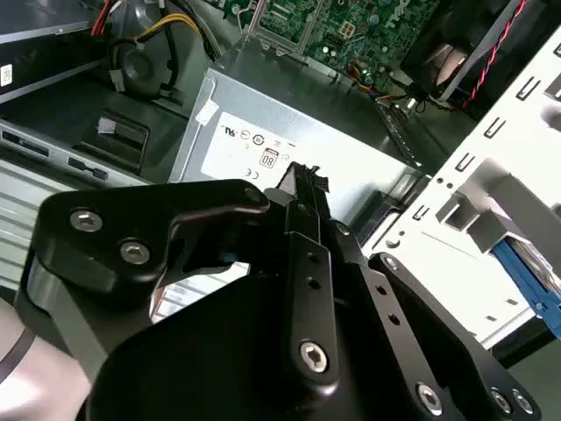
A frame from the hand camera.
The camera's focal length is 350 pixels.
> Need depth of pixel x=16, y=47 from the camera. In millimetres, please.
203 millimetres or so.
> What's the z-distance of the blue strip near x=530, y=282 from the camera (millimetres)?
Close to 326 millimetres.
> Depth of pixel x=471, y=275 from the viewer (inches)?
The camera is 18.1 inches from pixel x=471, y=275.
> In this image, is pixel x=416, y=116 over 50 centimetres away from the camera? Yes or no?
No
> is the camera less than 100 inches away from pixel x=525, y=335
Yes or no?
Yes
